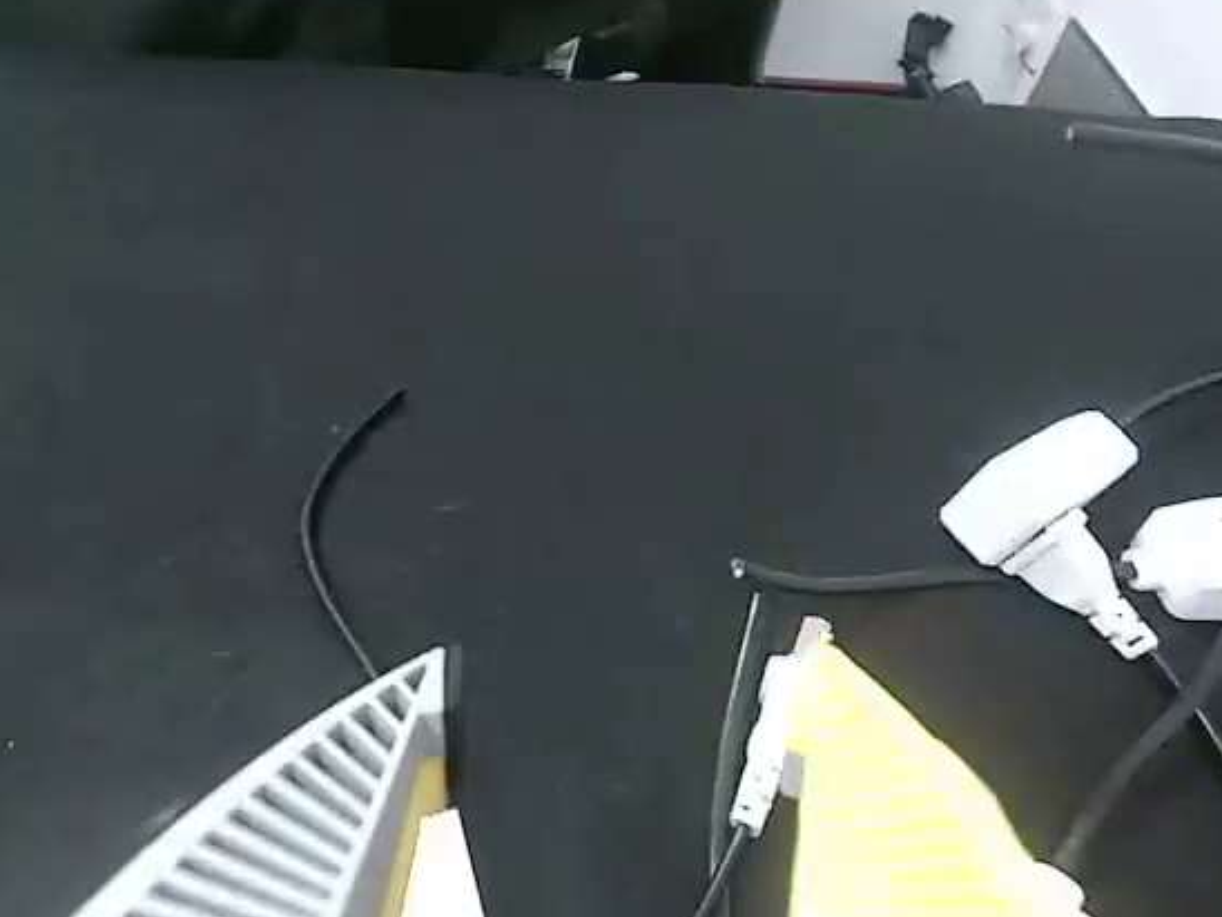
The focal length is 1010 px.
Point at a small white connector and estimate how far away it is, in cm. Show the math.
Position in the image: (1185, 556)
Edge pixels: (1184, 503), (1184, 619)
Apparent size = 619 − 503 = 116 px
Real size ≈ 3.1 cm
Depth = focal length × real size ÷ apparent size = 1010 × 3.1 ÷ 116 = 27.0 cm
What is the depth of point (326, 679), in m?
0.242
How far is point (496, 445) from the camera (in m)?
0.288
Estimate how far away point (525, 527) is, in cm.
27.1
